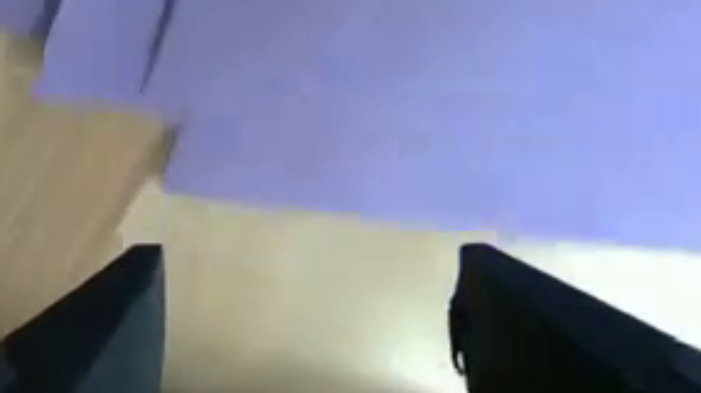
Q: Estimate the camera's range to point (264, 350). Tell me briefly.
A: Measured from the camera, point (264, 350) is 21.7cm away.
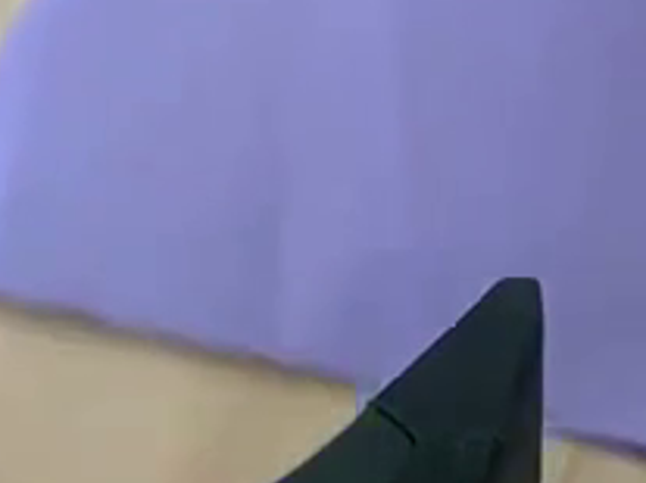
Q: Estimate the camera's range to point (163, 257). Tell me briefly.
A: Measured from the camera, point (163, 257) is 25.2cm away.
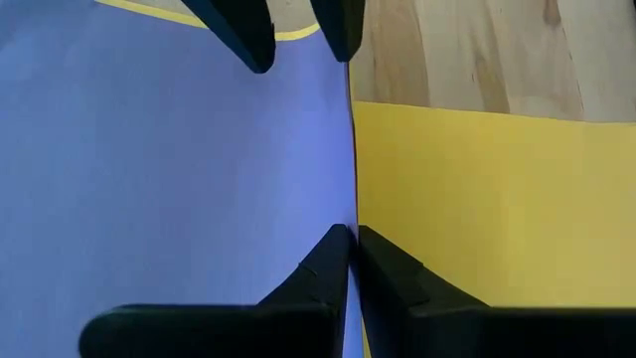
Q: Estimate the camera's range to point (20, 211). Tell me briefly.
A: Measured from the camera, point (20, 211) is 12.6cm away.
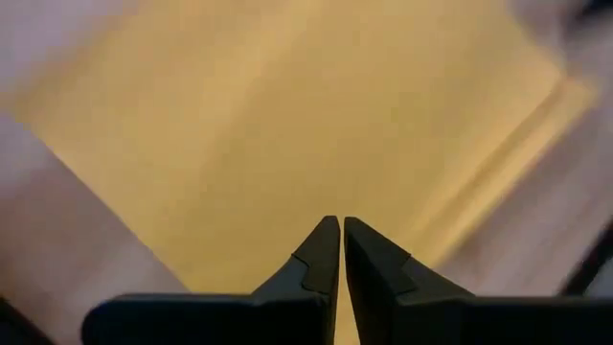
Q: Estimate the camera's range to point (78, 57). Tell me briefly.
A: Measured from the camera, point (78, 57) is 20.2cm away.
